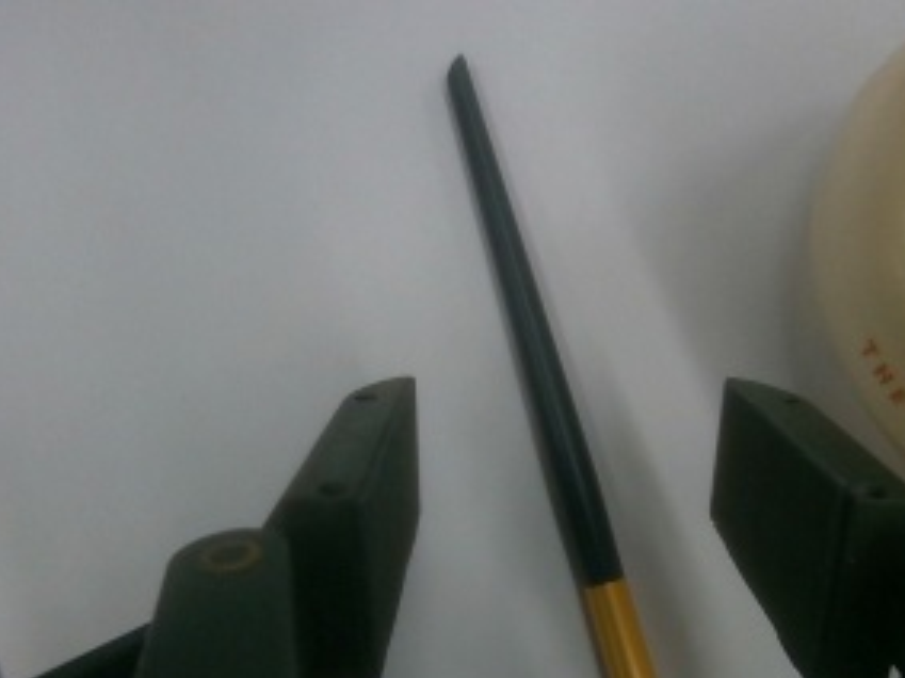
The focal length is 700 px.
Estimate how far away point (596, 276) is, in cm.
14.0
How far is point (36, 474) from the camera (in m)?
0.13
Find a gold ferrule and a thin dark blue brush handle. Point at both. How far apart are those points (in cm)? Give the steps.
Gold ferrule: pixel (605, 599), depth ≈ 12.0 cm
Thin dark blue brush handle: pixel (567, 465), depth ≈ 12.7 cm
Offset in the image plane ≈ 2.3 cm
Depth offset = 12.7 - 12.0 = 0.7 cm
Distance = sqrt(offset in the image plane^2 + depth offset^2) = sqrt(2.3^2 + 0.7^2) = 2.4 cm
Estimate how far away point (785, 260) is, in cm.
14.1
